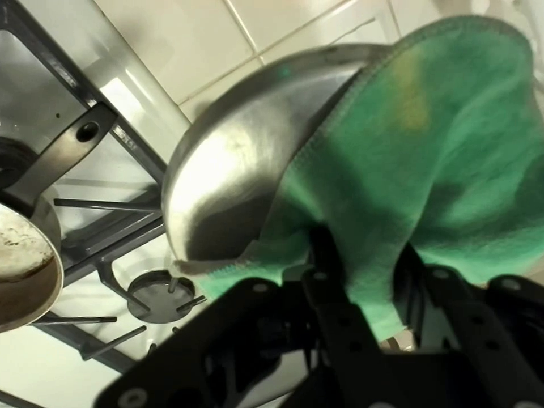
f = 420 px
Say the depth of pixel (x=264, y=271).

About 16.0 cm from the camera.

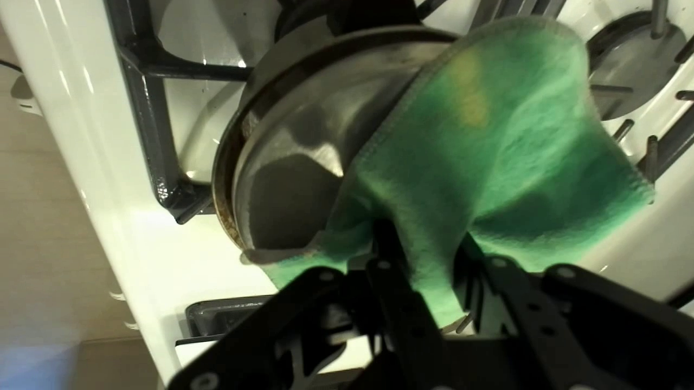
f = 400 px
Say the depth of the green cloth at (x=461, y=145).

About 13.0 cm from the camera.

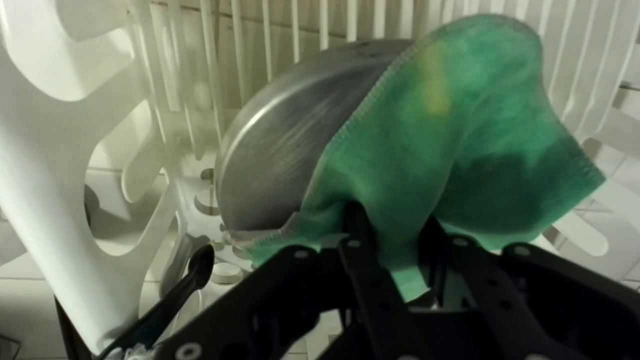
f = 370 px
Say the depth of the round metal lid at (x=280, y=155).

About 15.7 cm from the camera.

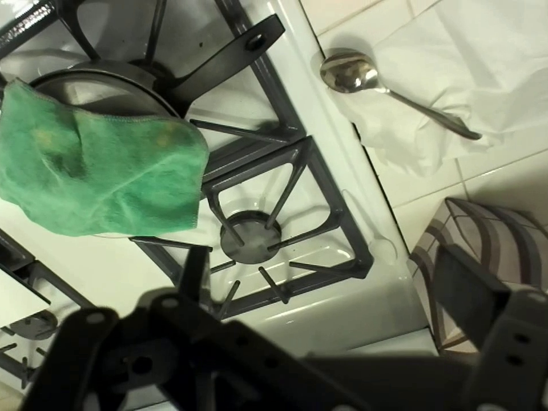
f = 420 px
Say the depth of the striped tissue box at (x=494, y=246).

About 44.6 cm from the camera.

